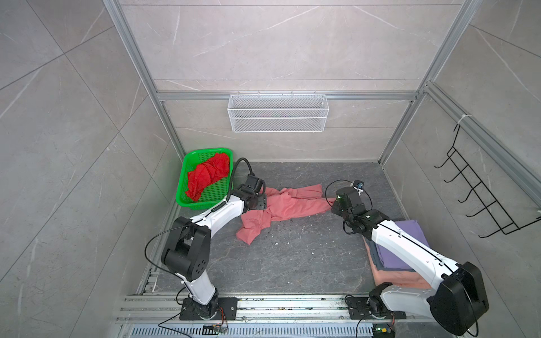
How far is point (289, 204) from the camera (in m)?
0.972
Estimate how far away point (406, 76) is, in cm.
88.9
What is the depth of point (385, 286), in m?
0.668
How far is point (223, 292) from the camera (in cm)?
79.6
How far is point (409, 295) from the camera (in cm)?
54.8
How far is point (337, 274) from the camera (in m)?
0.830
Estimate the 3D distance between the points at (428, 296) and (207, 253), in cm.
54.3
